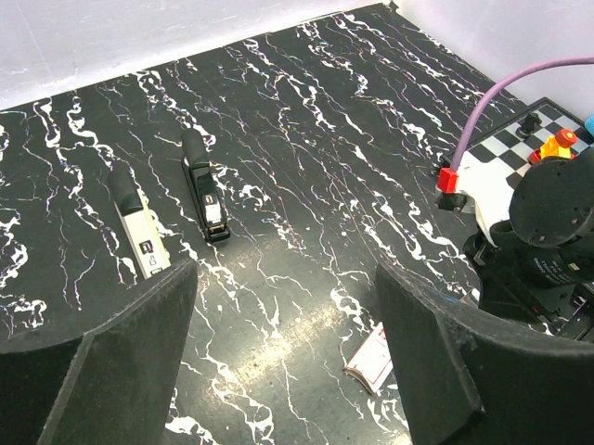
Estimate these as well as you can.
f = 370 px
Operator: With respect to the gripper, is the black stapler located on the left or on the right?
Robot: left
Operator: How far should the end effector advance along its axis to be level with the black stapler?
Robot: roughly 0.273 m
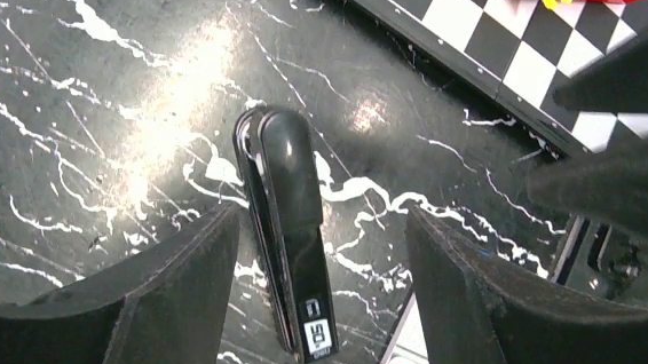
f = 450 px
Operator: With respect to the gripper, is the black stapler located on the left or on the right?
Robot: left
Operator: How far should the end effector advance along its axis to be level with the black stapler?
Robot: roughly 0.066 m
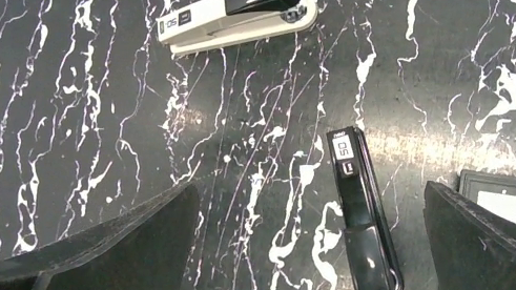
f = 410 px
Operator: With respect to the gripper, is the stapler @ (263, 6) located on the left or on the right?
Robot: left
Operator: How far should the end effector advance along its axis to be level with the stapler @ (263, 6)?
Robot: roughly 0.230 m
